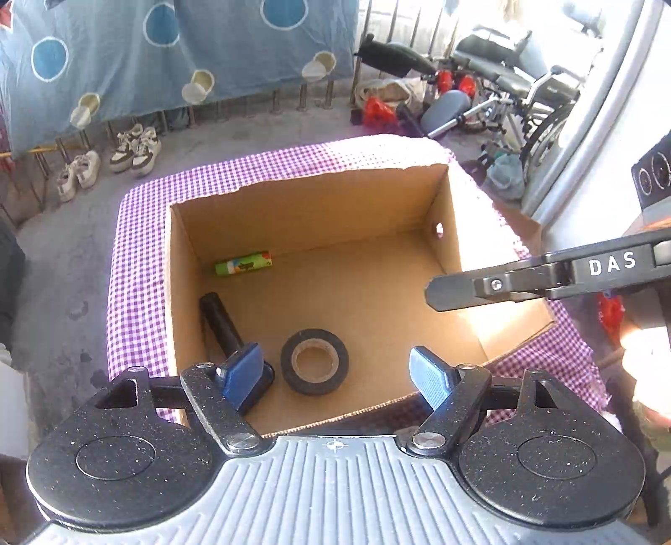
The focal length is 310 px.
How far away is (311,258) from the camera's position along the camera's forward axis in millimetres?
361

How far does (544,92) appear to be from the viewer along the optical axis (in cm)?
84.2

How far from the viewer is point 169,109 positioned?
1.104 m

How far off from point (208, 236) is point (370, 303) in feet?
0.602

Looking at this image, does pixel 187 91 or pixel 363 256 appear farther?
pixel 187 91

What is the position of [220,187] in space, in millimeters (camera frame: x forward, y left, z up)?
(419, 168, 129)

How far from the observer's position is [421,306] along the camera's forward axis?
1.115ft

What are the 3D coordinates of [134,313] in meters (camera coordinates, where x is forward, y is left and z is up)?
(0.295, 0.224, -0.041)

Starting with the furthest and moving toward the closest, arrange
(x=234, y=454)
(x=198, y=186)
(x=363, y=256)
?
1. (x=198, y=186)
2. (x=363, y=256)
3. (x=234, y=454)

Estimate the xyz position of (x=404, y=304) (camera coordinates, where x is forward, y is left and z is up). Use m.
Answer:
(0.339, -0.074, -0.030)

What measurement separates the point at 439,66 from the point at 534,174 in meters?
0.608

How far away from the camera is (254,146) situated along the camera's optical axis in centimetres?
121.0

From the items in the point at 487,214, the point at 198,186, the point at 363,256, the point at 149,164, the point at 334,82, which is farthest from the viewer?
the point at 334,82

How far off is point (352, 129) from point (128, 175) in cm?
102.0

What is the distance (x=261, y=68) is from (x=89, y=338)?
1234 mm

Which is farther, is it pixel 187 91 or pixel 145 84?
pixel 187 91

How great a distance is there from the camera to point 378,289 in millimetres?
346

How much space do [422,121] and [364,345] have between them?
95.0cm

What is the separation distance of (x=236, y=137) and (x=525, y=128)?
119.9 centimetres

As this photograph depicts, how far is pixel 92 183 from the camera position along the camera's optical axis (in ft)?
3.287

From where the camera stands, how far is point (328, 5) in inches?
38.07

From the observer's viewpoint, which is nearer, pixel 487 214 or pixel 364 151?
pixel 487 214

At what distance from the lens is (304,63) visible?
1.183 m
